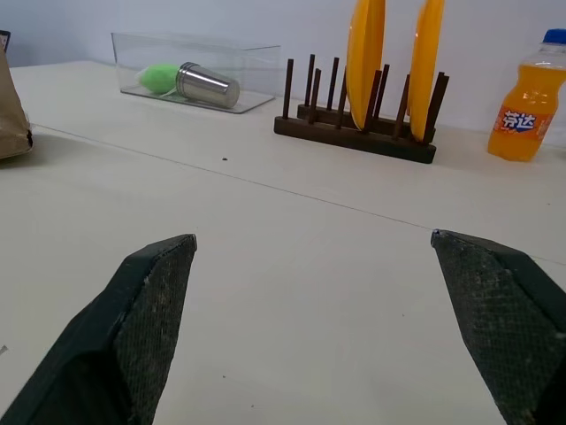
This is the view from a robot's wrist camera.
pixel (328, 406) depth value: 5 inches
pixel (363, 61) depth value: 15 inches
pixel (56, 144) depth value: 14 inches
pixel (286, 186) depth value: 13 inches
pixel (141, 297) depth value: 3 inches
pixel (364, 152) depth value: 17 inches
